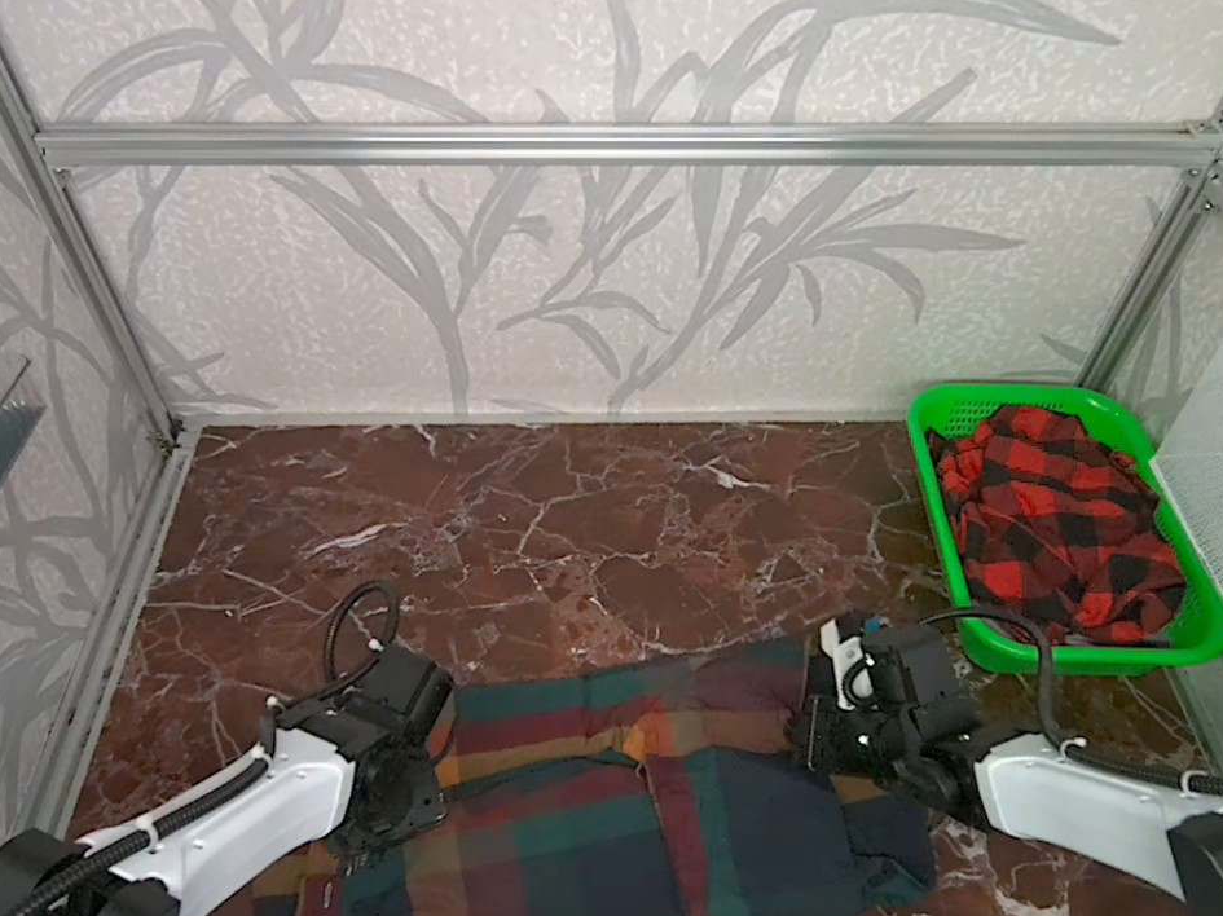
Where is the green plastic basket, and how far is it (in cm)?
(1201, 632), 95.0 cm
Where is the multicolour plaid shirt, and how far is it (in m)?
(597, 807), 0.880 m
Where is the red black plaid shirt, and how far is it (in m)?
(1056, 527), 1.031 m
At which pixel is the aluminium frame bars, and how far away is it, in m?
(69, 150), 0.965 m
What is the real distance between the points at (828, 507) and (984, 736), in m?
0.504
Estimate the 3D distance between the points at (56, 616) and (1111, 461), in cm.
120.6
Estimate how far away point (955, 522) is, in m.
1.016
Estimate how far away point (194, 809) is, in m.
0.521
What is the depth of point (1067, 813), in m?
0.593
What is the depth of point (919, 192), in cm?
104.7
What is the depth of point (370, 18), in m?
0.899
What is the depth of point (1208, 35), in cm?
91.3
